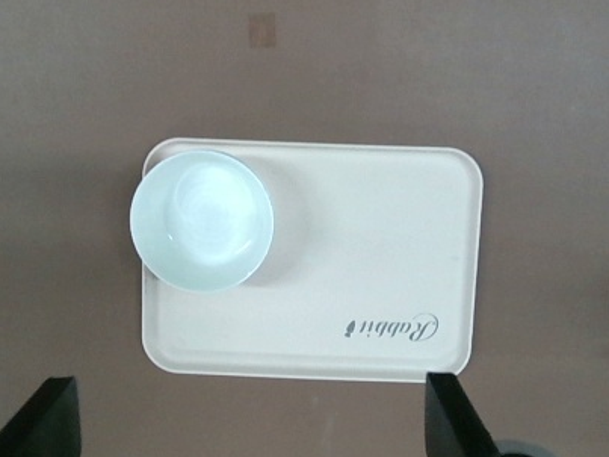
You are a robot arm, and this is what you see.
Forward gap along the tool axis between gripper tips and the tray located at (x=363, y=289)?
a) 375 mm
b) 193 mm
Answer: a)
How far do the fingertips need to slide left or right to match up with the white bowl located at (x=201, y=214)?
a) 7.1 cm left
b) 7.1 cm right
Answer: a)
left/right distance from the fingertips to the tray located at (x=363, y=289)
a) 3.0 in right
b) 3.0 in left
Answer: a)
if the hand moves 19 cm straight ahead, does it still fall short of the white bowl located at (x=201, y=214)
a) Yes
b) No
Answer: a)
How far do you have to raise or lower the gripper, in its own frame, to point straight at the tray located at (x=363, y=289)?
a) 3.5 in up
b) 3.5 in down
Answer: b)
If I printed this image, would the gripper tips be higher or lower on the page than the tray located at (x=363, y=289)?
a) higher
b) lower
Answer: b)
